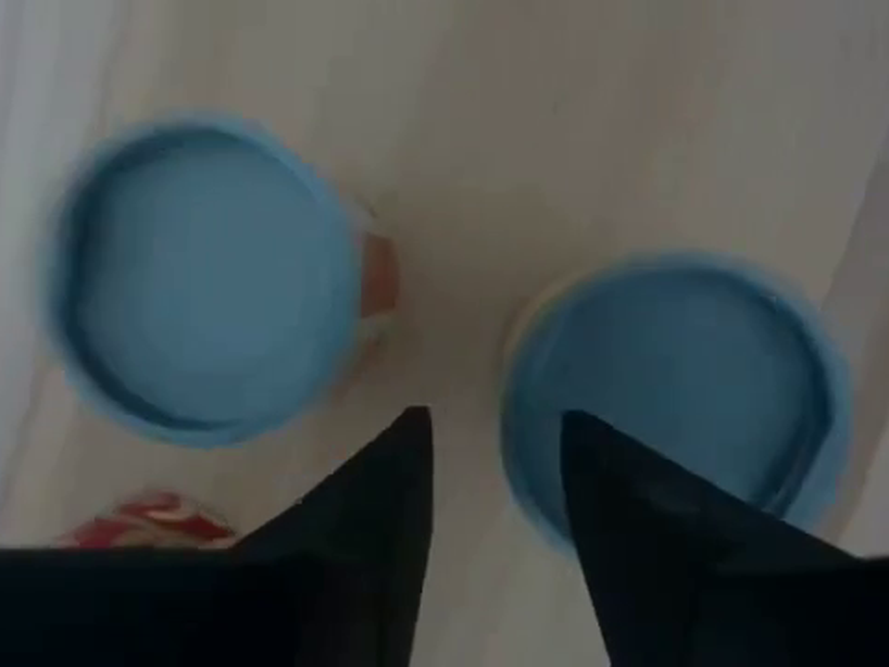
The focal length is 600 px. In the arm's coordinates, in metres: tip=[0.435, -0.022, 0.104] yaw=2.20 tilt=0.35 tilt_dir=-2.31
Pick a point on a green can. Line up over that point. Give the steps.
Green can: at (673, 399)
Going straight down, the gripper lands at: (509, 433)
Error right in the picture: about 0.032 m
Error up in the picture: about 0.007 m
Picture right, in the arm's axes = (cos(yaw), sin(yaw)) = (cos(2.20), sin(2.20)) = (-0.589, 0.808)
Picture up, in the arm's axes = (-sin(yaw), cos(yaw)) = (-0.808, -0.589)
Move = error right * picture right + error up * picture up = 0.032 * (-0.589, 0.808) + 0.007 * (-0.808, -0.589) = (-0.025, 0.022) m
New position = tip + move = (0.435, -0.022) + (-0.025, 0.022) = (0.410, 0.000) m
Distance to move = sqrt((-0.025)^2 + 0.022^2) = 0.033 m
Lined up before moving (within 0.02 m)? 0.033 >= 0.02, so no
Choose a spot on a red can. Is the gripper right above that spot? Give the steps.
Red can: at (206, 278)
Going straight down, the gripper lands at: (509, 433)
Error right in the picture: about -0.060 m
Error up in the picture: about 0.031 m
Picture right, in the arm's axes = (cos(yaw), sin(yaw)) = (cos(2.20), sin(2.20)) = (-0.589, 0.808)
Picture up, in the arm's axes = (-sin(yaw), cos(yaw)) = (-0.808, -0.589)
Move = error right * picture right + error up * picture up = -0.060 * (-0.589, 0.808) + 0.031 * (-0.808, -0.589) = (0.010, -0.067) m
New position = tip + move = (0.435, -0.022) + (0.010, -0.067) = (0.445, -0.089) m
Distance to move = sqrt(0.010^2 + (-0.067)^2) = 0.068 m
Lined up (within 0.02 m)? 0.068 >= 0.02, so no
